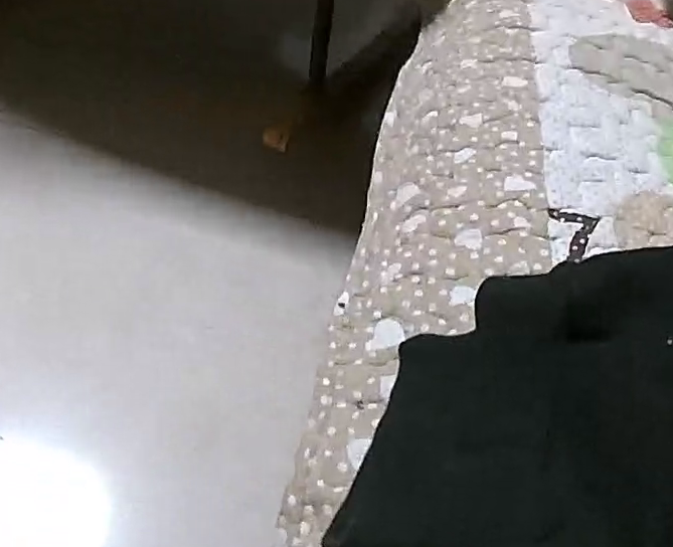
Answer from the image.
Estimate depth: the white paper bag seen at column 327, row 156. No white paper bag in view.
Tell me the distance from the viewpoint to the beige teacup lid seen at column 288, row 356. Not in frame.
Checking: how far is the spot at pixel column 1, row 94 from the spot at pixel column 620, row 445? Approx. 85.1 cm.
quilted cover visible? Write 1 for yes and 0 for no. 1
